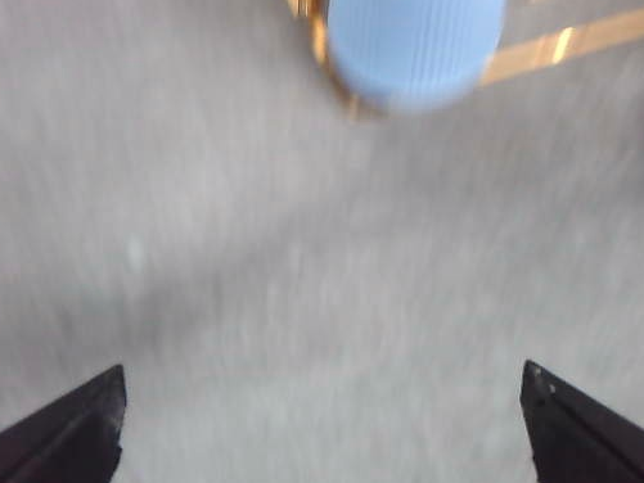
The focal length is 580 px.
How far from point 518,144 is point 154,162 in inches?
7.67

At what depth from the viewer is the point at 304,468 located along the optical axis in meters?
0.27

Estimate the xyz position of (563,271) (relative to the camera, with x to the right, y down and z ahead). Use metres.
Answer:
(0.126, 0.016, 0.305)

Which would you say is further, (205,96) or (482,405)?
(205,96)

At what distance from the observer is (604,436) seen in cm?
9.5

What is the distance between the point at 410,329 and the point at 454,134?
0.11 meters

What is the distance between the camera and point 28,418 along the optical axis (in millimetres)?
101

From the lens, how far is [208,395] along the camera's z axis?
0.27 m

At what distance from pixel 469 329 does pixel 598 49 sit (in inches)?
7.34

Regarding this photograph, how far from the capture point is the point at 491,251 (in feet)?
1.00

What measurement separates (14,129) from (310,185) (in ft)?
0.49

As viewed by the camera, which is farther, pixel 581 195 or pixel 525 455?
pixel 581 195

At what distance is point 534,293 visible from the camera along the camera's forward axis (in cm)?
30.0

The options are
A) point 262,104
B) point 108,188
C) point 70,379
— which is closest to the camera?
point 70,379

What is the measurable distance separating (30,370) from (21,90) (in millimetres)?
140

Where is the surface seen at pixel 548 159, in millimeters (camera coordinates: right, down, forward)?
(124, -45, 321)

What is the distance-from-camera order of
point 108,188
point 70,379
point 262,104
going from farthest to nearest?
point 262,104 > point 108,188 > point 70,379

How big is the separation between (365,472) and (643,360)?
0.15 metres

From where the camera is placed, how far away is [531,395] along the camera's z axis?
0.12 m

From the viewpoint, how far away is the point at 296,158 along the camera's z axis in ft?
1.00

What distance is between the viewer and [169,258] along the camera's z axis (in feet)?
0.93

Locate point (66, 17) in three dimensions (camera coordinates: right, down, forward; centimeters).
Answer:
(-13.5, -11.9, 31.1)

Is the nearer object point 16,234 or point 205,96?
point 16,234
